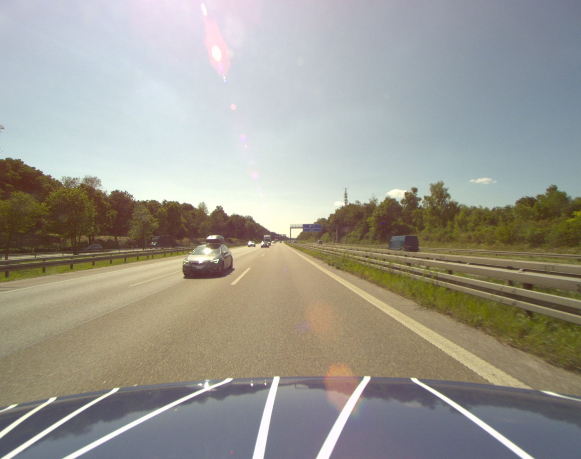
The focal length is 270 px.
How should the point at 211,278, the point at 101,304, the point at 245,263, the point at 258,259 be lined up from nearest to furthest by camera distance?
the point at 101,304, the point at 211,278, the point at 245,263, the point at 258,259

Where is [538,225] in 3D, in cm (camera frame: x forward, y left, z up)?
(3588, -3134, 40)

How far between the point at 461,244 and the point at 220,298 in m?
50.4

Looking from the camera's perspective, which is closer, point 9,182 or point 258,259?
point 258,259

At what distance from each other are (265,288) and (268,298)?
184 cm

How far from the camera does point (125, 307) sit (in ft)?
22.1

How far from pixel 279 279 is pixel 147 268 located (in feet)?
35.4

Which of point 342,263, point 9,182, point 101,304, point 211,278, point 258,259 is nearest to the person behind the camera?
point 101,304

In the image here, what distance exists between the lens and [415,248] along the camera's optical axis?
33.4 m

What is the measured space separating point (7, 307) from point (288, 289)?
8027 millimetres

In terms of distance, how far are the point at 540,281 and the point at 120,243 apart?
82418 mm

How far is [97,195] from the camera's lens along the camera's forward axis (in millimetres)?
59005

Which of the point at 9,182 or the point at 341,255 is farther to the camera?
the point at 9,182

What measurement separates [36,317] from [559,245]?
145ft

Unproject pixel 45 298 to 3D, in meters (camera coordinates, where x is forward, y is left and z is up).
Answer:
(7.96, 7.79, -2.18)

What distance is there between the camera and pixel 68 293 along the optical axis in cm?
871

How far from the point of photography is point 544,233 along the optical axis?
111 ft

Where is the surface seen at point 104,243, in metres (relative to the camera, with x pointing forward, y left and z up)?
(69.70, 50.73, -3.67)

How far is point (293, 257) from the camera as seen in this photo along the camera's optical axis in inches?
951

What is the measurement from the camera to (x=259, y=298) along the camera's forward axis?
7666 mm

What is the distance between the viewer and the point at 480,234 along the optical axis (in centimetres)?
4428

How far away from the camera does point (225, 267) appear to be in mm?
12394

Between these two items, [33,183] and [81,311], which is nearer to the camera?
[81,311]
